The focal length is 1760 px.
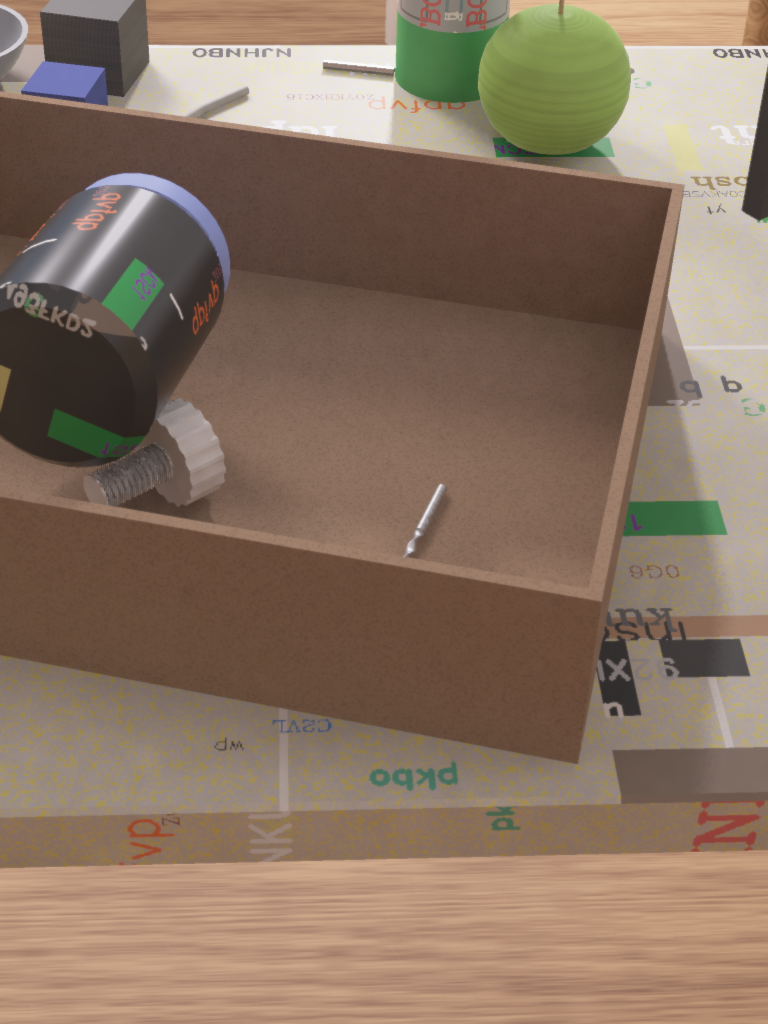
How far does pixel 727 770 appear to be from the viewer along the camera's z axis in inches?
23.17

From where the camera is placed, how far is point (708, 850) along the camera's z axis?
597 millimetres

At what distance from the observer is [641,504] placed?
692 mm

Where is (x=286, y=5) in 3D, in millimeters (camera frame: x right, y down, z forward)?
(-135, -700, 2433)

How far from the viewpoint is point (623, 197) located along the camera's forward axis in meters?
0.738

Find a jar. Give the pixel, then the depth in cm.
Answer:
(106, 318), 60.2 cm

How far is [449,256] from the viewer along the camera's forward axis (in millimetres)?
776

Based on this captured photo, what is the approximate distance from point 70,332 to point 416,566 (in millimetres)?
151

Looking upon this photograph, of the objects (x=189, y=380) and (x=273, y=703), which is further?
(x=189, y=380)

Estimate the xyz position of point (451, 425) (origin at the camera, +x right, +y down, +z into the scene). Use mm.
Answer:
(28, -35, 723)

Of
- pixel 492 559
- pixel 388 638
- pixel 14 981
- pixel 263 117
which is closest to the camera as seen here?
pixel 388 638

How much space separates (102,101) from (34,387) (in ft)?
1.052

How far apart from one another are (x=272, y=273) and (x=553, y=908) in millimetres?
652

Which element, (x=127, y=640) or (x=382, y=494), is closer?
(x=127, y=640)

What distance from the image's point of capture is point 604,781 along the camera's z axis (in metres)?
0.583

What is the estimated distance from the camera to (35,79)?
880mm

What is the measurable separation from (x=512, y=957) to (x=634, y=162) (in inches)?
24.11

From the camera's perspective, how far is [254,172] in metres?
0.772
